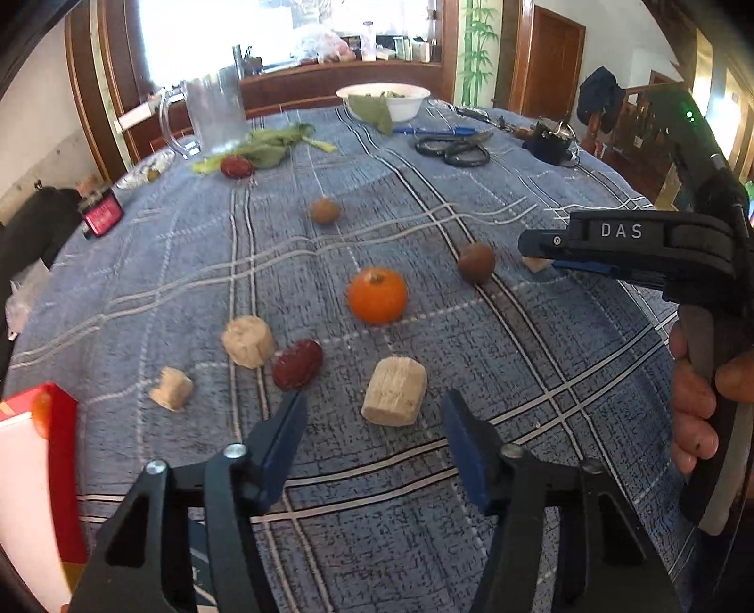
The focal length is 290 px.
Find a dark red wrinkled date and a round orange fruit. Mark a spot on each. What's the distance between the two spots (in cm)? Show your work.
Dark red wrinkled date: at (298, 364), depth ≈ 13.2 cm
Round orange fruit: at (377, 295), depth ≈ 14.5 cm
Difference across the image ≈ 5.0 cm
Depth difference = 14.5 - 13.2 = 1.3 cm
Total distance = sqrt(difference across the image^2 + depth difference^2) = sqrt(5.0^2 + 1.3^2) = 5.2 cm
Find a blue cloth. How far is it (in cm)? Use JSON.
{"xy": [471, 358], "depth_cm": 14.6}
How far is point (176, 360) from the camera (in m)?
0.145
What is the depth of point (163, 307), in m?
0.169
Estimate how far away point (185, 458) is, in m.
0.112
